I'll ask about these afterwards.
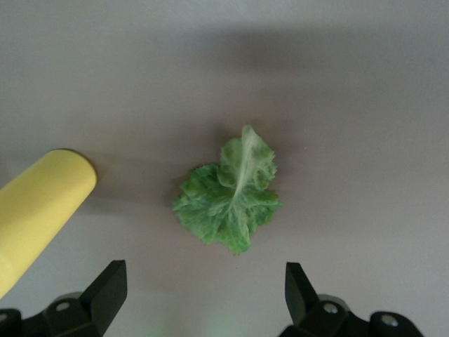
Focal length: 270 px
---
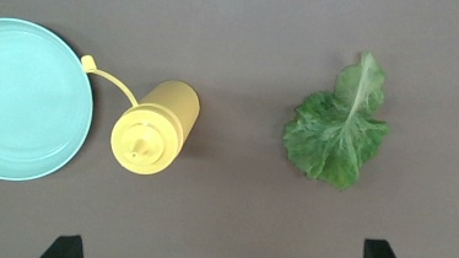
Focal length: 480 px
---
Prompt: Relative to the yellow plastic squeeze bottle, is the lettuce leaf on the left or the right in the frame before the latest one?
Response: Right

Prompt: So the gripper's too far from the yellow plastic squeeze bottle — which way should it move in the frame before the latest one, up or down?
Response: Up

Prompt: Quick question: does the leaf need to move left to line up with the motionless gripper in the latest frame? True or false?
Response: True

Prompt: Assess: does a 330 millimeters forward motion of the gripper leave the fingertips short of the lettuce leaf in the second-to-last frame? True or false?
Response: False

